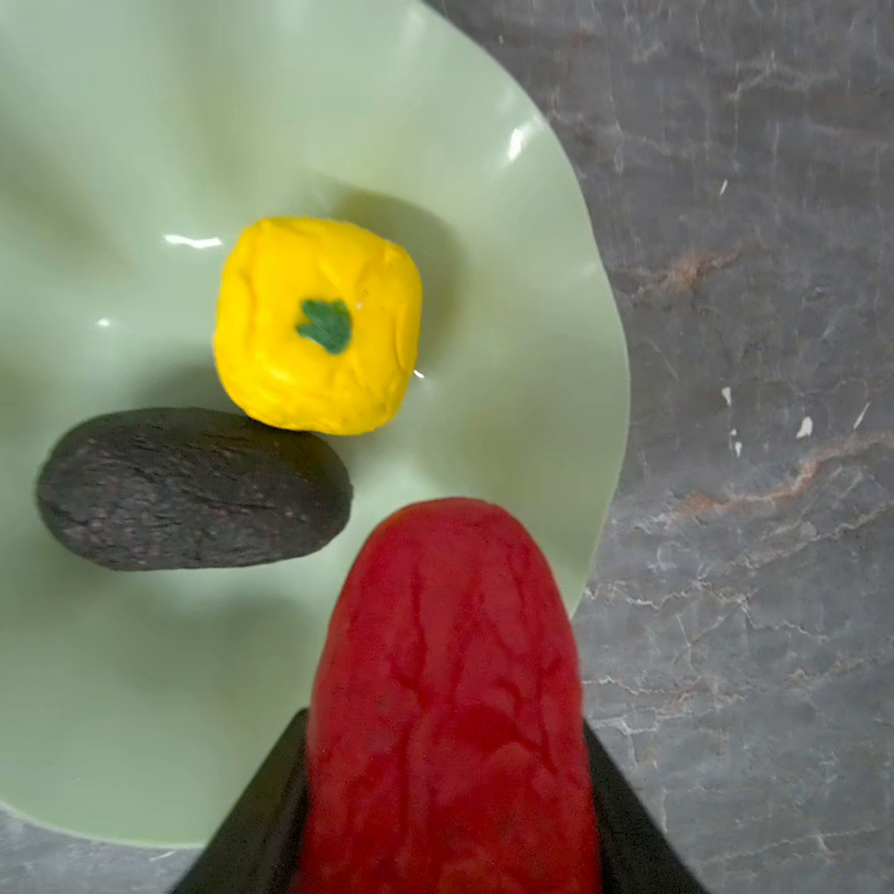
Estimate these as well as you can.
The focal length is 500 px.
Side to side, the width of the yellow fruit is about 6 centimetres.
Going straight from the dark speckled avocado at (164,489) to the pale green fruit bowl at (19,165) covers 9 centimetres.
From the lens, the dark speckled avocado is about 15 centimetres away.
